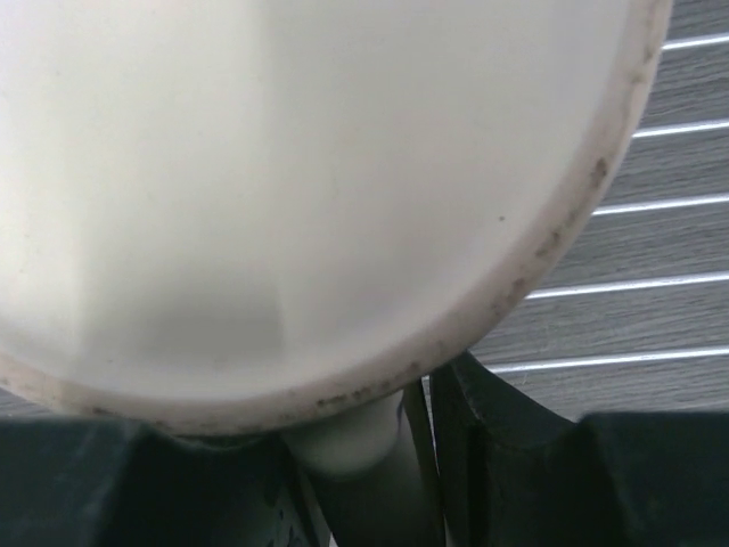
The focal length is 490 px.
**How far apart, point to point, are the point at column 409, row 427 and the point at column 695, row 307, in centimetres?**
Approx. 16.5 centimeters

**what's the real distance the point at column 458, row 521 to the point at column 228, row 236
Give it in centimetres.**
Approx. 5.8 centimeters

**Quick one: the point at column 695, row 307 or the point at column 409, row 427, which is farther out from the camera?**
The point at column 695, row 307

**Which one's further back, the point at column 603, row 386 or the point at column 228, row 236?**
The point at column 603, row 386

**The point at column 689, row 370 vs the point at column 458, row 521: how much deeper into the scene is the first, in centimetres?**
Approx. 11.0 centimeters

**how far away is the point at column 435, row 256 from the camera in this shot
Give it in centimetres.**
Approx. 6.0 centimeters

